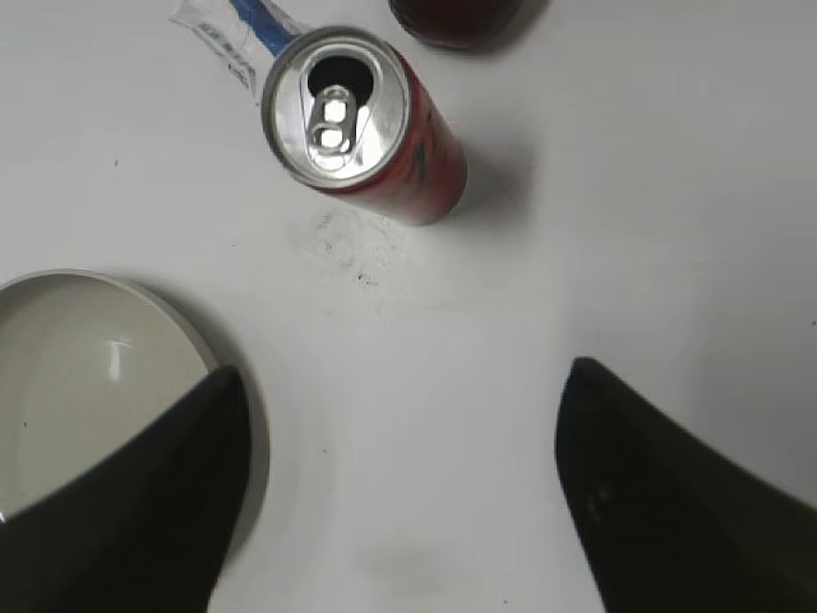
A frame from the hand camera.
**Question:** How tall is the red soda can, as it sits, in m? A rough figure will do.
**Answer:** 0.14

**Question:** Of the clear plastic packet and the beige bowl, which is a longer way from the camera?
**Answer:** beige bowl

